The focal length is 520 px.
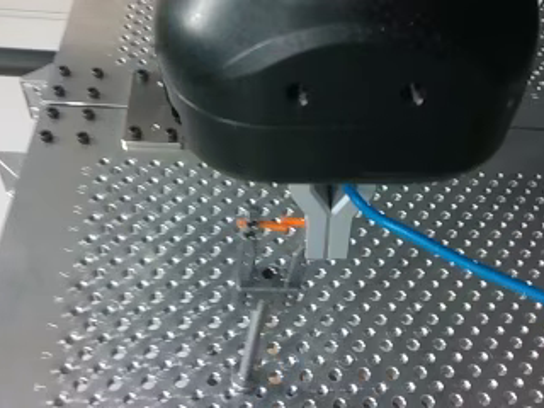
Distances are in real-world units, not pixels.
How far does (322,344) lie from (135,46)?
1.202 feet

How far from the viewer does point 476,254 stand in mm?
424

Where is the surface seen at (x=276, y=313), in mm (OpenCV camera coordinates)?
(3, 78, 365)

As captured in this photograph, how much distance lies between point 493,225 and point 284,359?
8.97 inches

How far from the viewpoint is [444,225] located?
1.437ft

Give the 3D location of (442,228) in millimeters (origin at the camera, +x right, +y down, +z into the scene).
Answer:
(145, 21, 435)

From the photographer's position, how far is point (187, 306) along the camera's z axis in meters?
0.36

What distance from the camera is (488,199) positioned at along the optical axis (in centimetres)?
46.4

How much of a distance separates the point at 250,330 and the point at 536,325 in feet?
0.78

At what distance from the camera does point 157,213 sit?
1.342 ft

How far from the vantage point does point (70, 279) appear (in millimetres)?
363

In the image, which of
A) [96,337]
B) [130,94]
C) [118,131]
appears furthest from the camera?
[130,94]

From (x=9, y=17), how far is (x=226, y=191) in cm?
35.6

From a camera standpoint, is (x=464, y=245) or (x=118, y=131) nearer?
(x=464, y=245)

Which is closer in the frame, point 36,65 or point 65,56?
point 65,56

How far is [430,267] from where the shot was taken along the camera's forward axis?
0.41 m

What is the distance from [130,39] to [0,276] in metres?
0.29

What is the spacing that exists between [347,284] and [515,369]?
0.431 feet

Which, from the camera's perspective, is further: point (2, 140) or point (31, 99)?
point (31, 99)

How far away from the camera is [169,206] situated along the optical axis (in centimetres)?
41.5

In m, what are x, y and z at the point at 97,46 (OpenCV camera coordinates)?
(-0.176, -0.159, 0.536)

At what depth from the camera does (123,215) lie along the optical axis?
40.5 centimetres

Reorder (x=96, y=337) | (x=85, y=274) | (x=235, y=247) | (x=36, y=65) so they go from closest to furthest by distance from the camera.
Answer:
(x=96, y=337), (x=85, y=274), (x=235, y=247), (x=36, y=65)
